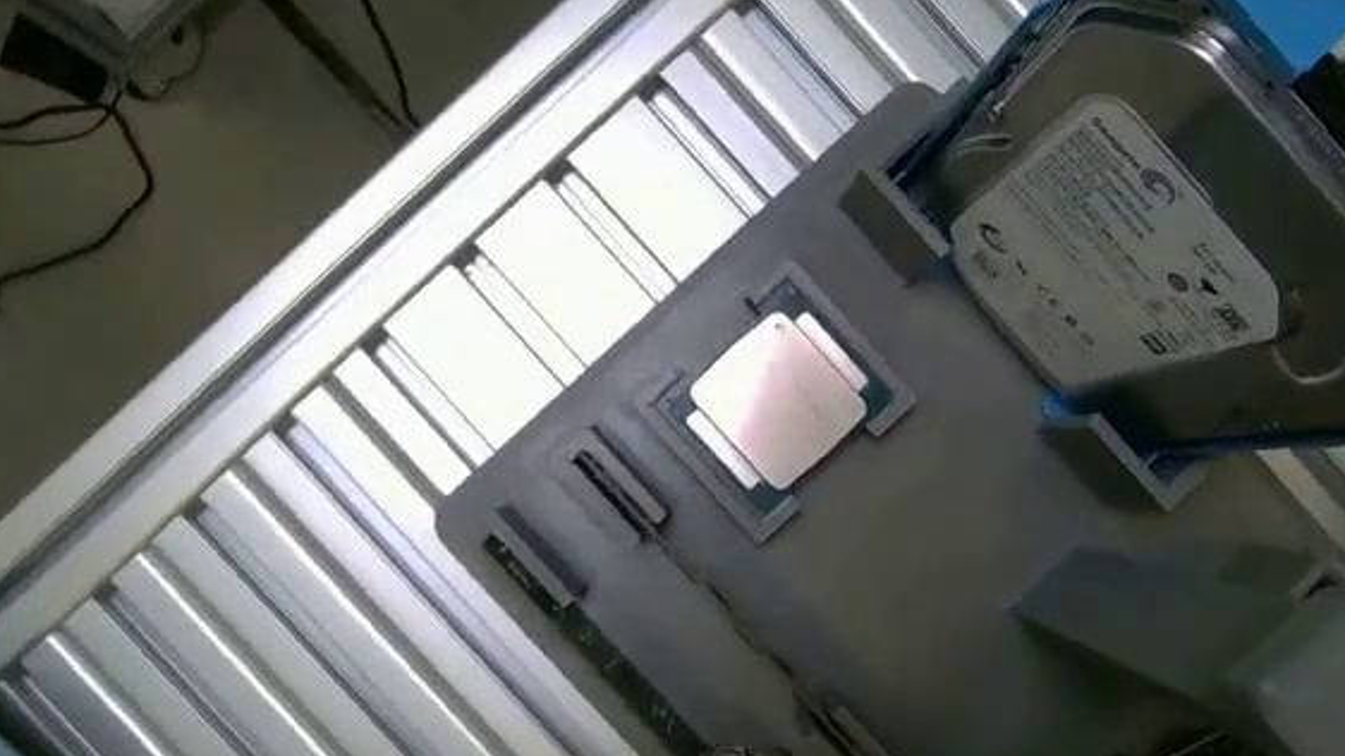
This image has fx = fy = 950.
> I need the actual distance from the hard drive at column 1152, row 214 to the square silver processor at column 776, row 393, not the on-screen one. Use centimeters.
That's roughly 12 cm.
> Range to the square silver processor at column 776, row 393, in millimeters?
Maybe 278 mm.
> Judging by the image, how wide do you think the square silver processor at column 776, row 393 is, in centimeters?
Roughly 4 cm.
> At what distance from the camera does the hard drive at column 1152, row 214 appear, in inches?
7 in, roughly.
